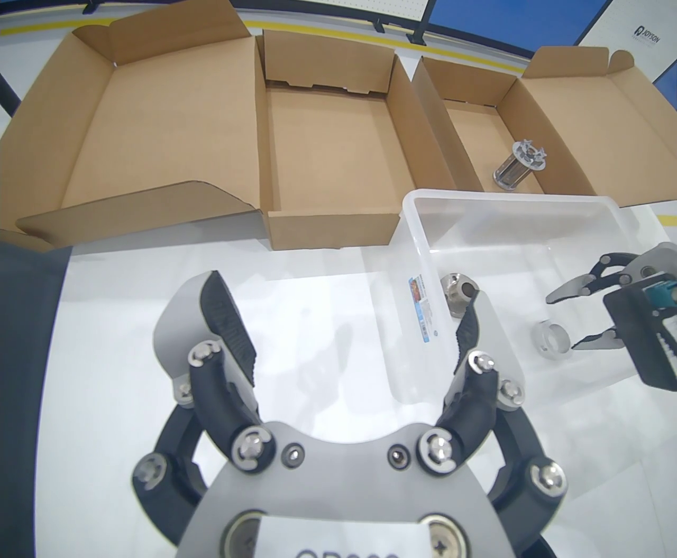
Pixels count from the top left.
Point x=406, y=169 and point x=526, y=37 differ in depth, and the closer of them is point x=406, y=169.
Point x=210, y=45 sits 32 cm from the camera.
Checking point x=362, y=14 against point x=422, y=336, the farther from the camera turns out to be point x=362, y=14.
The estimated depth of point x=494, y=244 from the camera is 35 cm.
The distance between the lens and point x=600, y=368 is 31 cm.
